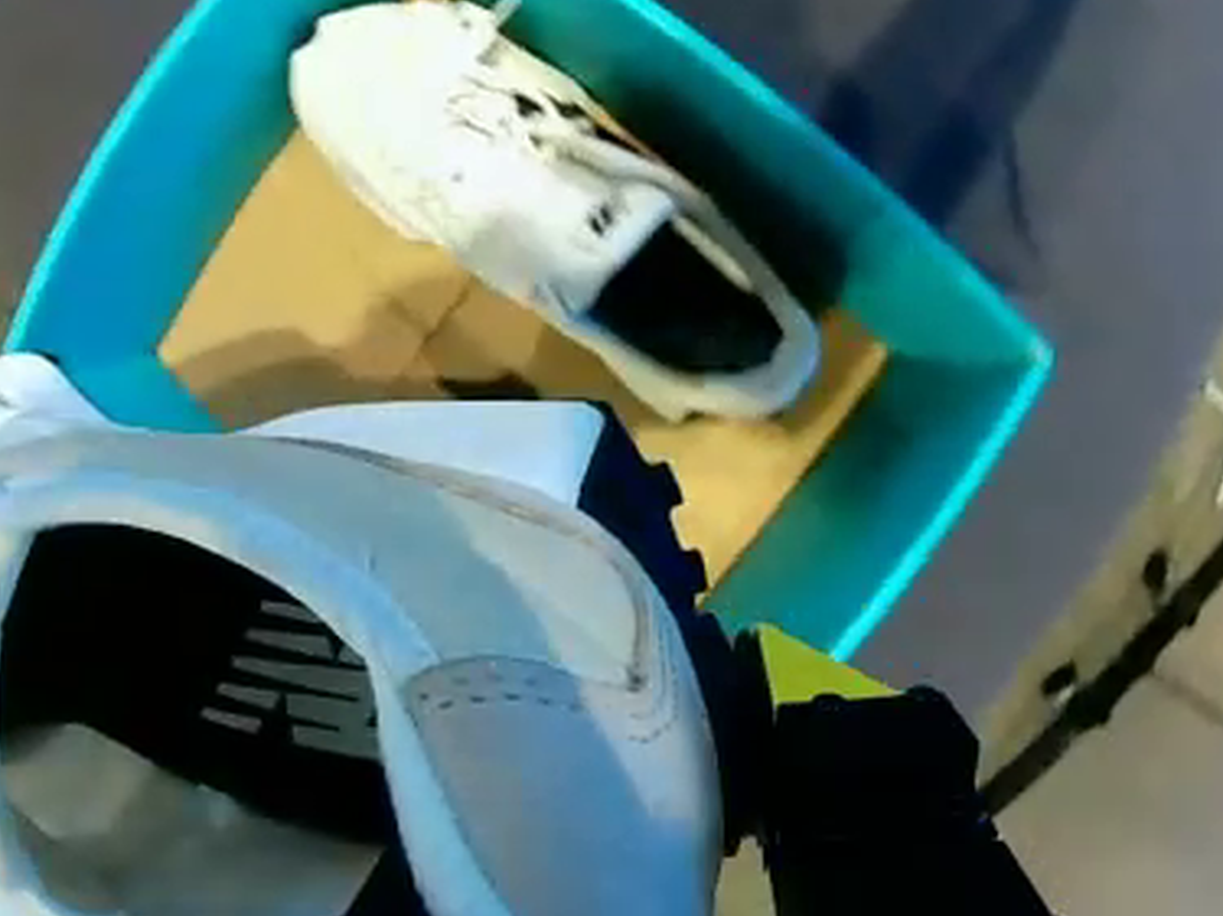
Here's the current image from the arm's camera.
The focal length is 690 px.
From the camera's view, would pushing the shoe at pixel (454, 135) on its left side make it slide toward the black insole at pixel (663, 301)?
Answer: yes
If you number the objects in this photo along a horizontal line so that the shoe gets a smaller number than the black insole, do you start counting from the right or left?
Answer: left
